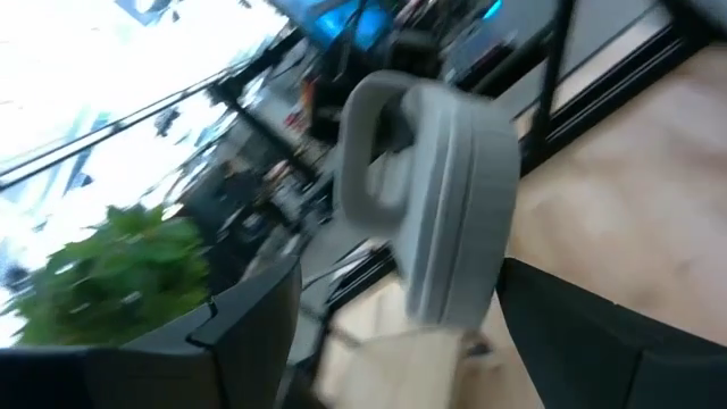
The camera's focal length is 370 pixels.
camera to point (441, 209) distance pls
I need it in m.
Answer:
0.10 m
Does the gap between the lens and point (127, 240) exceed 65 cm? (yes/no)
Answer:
no
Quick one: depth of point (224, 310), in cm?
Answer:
7 cm
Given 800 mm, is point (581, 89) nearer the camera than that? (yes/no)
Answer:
yes
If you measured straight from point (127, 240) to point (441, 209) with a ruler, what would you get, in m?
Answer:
0.40 m
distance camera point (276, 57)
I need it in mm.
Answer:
1032 mm
